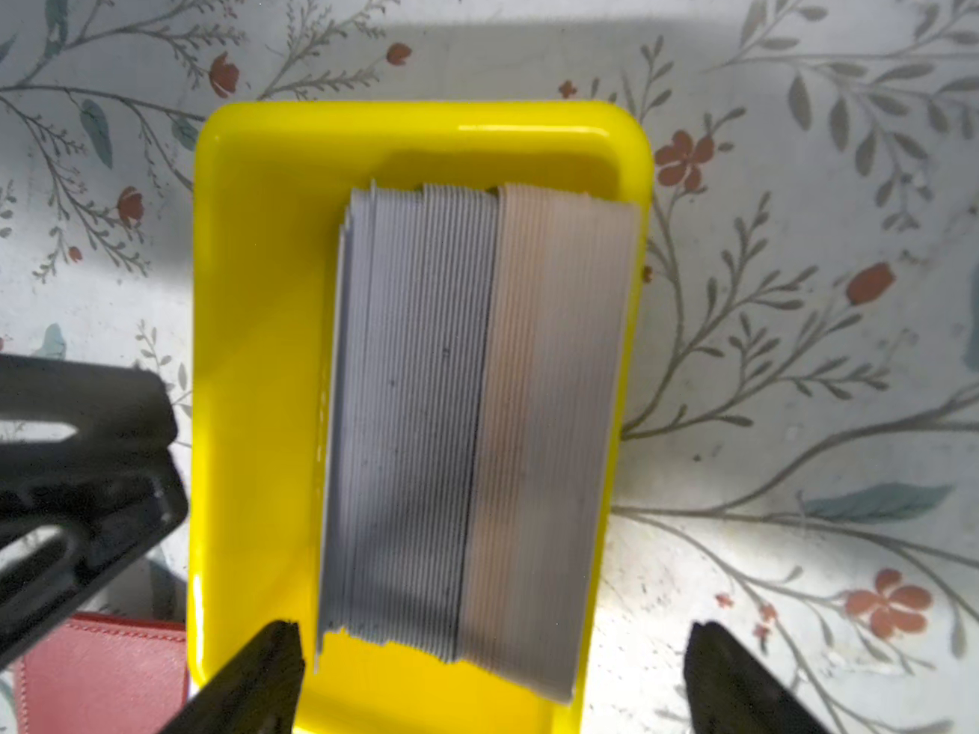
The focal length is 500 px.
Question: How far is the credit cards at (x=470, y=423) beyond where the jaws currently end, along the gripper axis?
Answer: 0.013 m

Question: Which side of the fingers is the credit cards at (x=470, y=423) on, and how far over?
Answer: Left 0.006 m

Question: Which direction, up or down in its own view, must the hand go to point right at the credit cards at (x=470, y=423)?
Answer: Up

